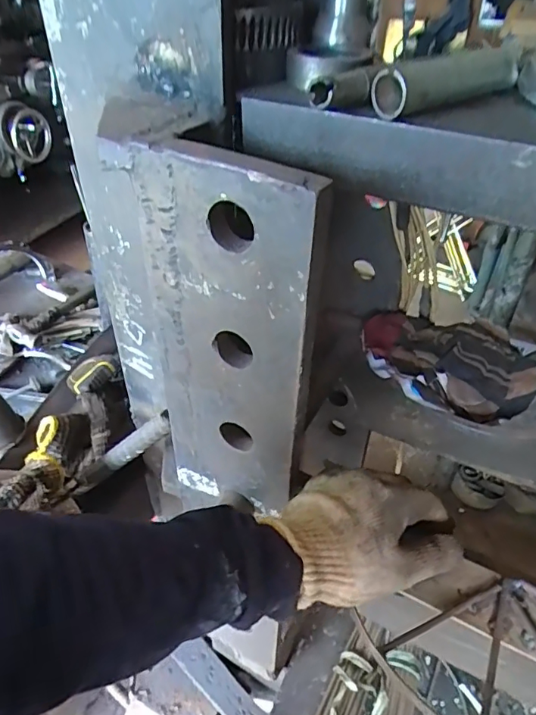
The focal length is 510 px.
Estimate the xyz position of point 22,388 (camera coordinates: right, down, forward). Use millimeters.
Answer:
(-362, 45, 759)

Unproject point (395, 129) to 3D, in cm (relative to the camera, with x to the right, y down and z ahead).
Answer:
(7.7, -13.8, 31.2)

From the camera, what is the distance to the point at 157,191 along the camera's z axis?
31.6 centimetres

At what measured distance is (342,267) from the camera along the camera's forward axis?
0.66m

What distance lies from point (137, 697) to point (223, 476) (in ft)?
2.36

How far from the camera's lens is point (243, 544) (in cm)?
33.0

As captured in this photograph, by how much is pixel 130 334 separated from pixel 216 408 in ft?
0.60

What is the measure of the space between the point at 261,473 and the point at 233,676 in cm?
70.3

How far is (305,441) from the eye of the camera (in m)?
0.80

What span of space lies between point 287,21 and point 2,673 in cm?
44.2

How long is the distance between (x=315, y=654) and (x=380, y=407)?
459 millimetres

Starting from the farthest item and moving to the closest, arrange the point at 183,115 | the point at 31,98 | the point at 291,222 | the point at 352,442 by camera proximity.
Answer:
the point at 31,98 > the point at 352,442 > the point at 183,115 > the point at 291,222

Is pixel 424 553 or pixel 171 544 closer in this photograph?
pixel 171 544

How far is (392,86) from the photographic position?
0.31m

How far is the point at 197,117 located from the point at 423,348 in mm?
354

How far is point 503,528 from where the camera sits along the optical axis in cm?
148.9

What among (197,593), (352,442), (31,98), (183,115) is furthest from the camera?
(31,98)

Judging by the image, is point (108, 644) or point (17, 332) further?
point (17, 332)

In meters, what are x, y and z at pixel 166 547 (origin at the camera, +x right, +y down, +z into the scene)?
(-0.064, 0.120, 0.321)

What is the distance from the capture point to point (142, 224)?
1.121ft

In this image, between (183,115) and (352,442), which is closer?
(183,115)

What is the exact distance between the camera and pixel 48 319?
81.3cm

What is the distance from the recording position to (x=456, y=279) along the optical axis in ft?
7.99
